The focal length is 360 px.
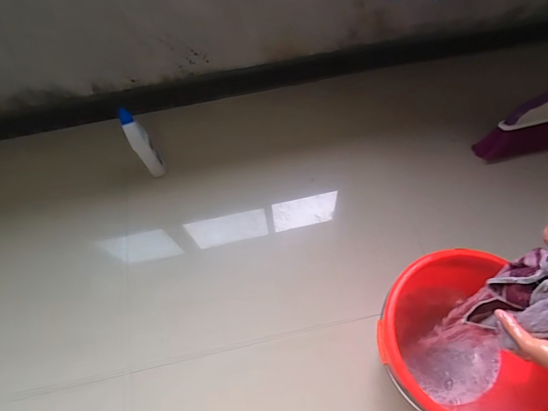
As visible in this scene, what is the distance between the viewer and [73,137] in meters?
1.14

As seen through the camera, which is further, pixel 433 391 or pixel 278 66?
pixel 278 66

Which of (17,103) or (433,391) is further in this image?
(17,103)

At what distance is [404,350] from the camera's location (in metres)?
0.77

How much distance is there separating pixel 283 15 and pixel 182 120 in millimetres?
447

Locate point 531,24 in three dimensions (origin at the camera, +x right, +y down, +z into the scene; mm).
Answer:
(862, -604, 1174)

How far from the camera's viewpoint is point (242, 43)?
3.464 ft

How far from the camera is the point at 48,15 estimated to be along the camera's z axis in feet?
2.91

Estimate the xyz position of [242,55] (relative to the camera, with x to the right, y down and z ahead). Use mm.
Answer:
(-94, -448, 1081)

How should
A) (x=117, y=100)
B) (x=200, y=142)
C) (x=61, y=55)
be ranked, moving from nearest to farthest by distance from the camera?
(x=61, y=55), (x=117, y=100), (x=200, y=142)

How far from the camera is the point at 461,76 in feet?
4.17

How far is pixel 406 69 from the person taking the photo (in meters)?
1.22

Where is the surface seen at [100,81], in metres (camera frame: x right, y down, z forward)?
(-0.495, -0.355, 1.050)

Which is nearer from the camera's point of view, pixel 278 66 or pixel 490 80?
pixel 278 66

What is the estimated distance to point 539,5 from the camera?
1133 mm

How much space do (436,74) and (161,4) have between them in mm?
927

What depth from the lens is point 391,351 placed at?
2.010ft

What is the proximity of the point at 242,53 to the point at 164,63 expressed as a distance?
226 mm

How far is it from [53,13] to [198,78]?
0.38 m

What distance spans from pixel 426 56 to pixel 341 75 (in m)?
0.30

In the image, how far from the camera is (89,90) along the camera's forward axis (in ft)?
3.53

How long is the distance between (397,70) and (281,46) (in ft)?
1.36

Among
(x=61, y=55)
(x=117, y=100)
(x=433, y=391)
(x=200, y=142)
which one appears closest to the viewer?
(x=433, y=391)
